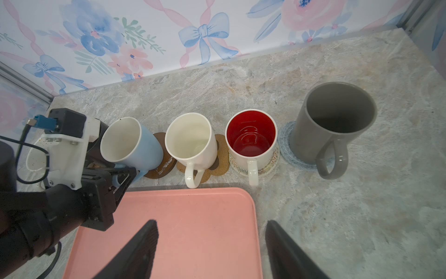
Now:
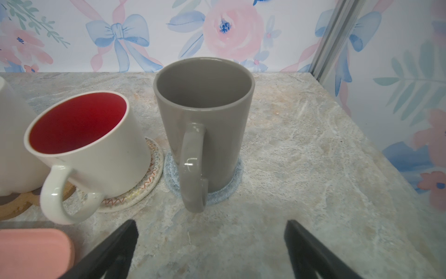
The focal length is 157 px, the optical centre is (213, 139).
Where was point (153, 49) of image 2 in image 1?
[232, 38]
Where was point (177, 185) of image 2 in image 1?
[294, 160]
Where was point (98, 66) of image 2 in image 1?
[185, 63]
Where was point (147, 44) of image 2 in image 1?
[226, 36]
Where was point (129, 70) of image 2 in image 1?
[209, 60]
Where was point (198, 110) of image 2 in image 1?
[347, 135]
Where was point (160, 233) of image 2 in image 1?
[292, 187]
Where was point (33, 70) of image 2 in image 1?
[139, 76]
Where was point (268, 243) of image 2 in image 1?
[364, 192]
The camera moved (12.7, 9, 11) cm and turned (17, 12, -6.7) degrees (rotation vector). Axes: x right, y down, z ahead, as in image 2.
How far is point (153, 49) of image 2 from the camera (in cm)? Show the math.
In image 1: (232, 38)
Lens distortion: small, but non-square pixels can throw off triangulation
Depth by eye: about 39.5 cm
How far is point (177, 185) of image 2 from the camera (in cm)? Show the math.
In image 1: (294, 160)
Lens distortion: small
Without the rotation = (294, 160) rotated by (-17, -12, 6.7) degrees = (256, 215)
Shift in x = 256 - 177 = 79 px
Pixels from centre = 256 - 213 = 43 px
Depth = (focal length * move right - pixels from centre * move ahead) / shift = (157 * 12.7 - 43 * 11) / 79 = (1993.9 - 473) / 79 = 1520.9 / 79 = 19.3 cm
